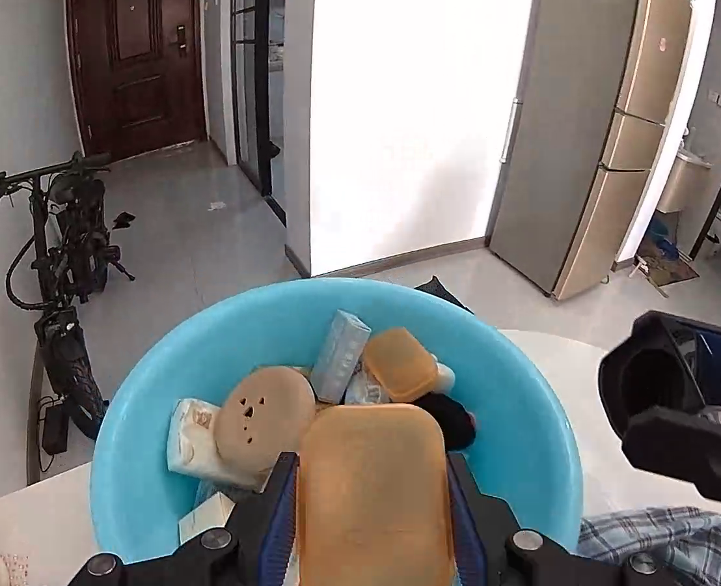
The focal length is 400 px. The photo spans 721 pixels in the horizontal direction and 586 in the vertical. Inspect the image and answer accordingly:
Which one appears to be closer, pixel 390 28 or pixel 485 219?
pixel 390 28

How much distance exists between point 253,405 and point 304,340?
3.30 inches

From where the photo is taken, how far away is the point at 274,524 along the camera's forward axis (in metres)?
0.078

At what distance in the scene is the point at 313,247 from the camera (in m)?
1.621

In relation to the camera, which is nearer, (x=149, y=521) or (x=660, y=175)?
(x=149, y=521)

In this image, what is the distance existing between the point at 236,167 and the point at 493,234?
2000 millimetres

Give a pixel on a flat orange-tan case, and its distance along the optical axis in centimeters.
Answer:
(372, 506), 9.4 centimeters

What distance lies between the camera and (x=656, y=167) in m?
1.588

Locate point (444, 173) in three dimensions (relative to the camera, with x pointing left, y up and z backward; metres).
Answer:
(-0.364, 0.537, -1.694)

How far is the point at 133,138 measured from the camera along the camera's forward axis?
3153mm

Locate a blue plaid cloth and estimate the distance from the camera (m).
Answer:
(665, 545), 0.221 m

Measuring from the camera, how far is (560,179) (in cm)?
151.6

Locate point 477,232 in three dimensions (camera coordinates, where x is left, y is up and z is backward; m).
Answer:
(-0.609, 0.328, -2.028)

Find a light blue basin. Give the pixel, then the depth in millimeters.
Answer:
(535,441), 236 millimeters

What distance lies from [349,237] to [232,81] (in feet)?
6.117

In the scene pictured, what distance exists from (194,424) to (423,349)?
176 millimetres

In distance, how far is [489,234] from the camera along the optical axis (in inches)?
80.29

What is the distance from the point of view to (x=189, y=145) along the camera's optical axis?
3475 millimetres

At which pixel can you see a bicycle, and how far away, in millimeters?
[60,285], 1025 millimeters

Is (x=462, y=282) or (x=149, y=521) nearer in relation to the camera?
(x=149, y=521)

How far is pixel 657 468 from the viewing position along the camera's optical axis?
2.90 inches
